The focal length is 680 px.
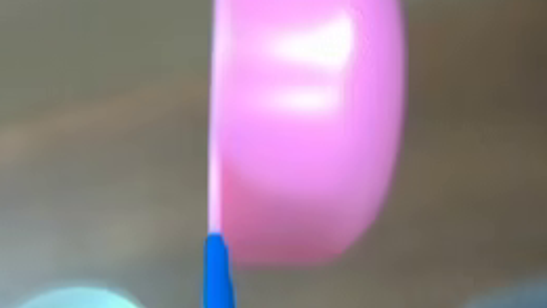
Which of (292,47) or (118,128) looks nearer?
(292,47)

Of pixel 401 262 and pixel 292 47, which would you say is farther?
pixel 401 262

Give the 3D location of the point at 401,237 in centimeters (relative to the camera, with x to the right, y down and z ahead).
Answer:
(9.8, 6.6, 53.1)

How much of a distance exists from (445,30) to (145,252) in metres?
0.33

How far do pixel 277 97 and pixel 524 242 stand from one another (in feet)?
1.40

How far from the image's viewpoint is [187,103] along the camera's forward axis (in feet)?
2.13

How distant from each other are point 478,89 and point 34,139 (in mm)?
428

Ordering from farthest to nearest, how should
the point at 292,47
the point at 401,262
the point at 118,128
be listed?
the point at 118,128, the point at 401,262, the point at 292,47

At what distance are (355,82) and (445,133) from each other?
449mm

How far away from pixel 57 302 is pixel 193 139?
0.21 metres

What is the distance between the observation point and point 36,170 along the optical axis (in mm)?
662

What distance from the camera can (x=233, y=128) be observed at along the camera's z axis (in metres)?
0.13

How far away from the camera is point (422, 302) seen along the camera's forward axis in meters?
0.50

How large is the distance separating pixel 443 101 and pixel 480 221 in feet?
0.36

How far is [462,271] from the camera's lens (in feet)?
1.67

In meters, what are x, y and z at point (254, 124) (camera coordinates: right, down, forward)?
(-0.004, -0.005, 0.128)

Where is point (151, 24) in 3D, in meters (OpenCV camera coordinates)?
(-0.108, -0.114, 0.604)

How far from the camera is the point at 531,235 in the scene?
50.6 centimetres

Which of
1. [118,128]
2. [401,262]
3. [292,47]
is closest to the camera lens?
[292,47]

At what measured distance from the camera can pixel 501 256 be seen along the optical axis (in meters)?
0.51

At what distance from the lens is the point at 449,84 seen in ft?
1.92

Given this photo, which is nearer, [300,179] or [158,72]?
[300,179]

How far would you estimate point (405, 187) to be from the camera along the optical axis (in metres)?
0.55
